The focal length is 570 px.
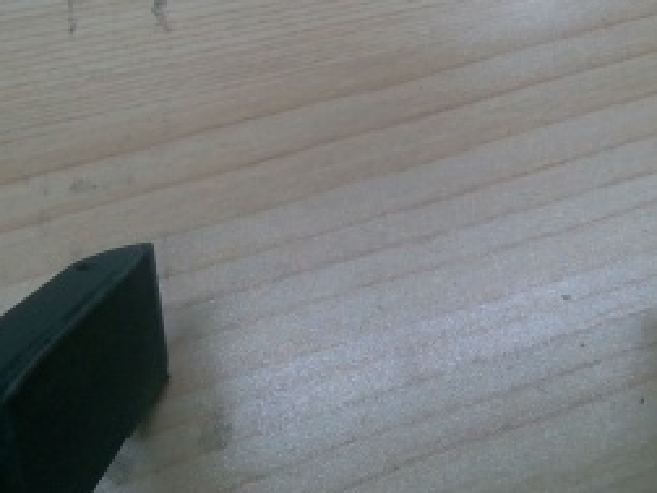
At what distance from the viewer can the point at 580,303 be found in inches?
3.92

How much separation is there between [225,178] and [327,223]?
23 mm

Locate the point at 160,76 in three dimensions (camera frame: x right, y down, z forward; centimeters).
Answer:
(-3.7, -3.8, 12.8)

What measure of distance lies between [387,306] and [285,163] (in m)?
0.037

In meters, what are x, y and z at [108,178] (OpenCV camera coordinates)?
(-0.045, -0.014, 0.118)

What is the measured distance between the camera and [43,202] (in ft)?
0.381

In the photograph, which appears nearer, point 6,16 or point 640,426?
point 640,426

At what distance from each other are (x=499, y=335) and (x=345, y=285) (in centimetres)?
2.9

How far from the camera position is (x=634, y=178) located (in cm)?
10.9

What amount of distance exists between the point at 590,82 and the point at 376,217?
0.058 meters

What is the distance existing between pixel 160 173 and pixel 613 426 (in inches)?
3.80

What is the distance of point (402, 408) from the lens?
0.311ft

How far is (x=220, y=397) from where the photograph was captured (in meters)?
0.098

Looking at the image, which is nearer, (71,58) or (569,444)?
(569,444)

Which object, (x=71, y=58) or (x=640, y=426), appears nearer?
(x=640, y=426)

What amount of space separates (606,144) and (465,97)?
3.1 cm

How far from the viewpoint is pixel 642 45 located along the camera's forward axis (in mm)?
123

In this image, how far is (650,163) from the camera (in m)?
0.111

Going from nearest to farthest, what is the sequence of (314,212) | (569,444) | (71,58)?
1. (569,444)
2. (314,212)
3. (71,58)

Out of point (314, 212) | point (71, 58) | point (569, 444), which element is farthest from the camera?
point (71, 58)

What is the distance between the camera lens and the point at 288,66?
127 millimetres

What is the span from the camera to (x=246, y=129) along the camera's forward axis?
0.395ft

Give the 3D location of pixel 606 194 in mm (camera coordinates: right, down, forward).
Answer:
(55, -10, 108)
